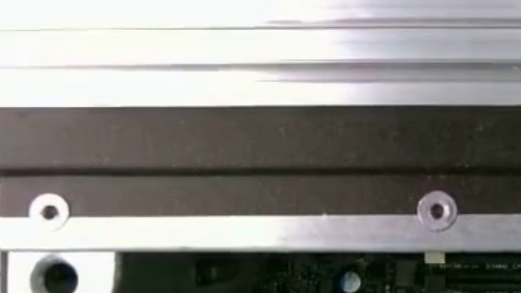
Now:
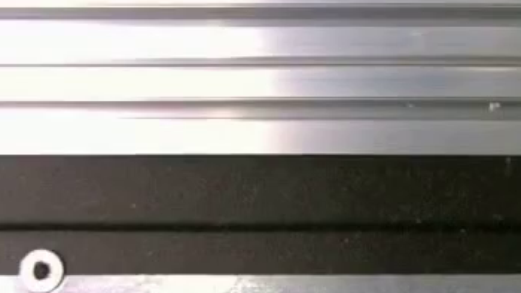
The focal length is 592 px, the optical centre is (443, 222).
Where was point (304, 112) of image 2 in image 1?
[414, 74]
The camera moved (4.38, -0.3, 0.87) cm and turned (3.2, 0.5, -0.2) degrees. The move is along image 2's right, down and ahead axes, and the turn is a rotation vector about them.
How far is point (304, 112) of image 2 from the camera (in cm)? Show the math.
Match in image 1: (414, 74)
Lens distortion: small
Corrected for the turn = (414, 74) rotated by (-3.2, -0.5, 0.2) degrees = (410, 109)
Disparity in x = 410 − 304 = 106 px
Pixels from centre = 410 − 443 = -33 px
Depth = (focal length × move right − pixels from centre × move ahead) ÷ disparity = (592 × 4.38 − (-33) × 0.87) ÷ 106 = (2592.96 − (-28.71)) ÷ 106 = 2621.67 ÷ 106 = 24.7 cm
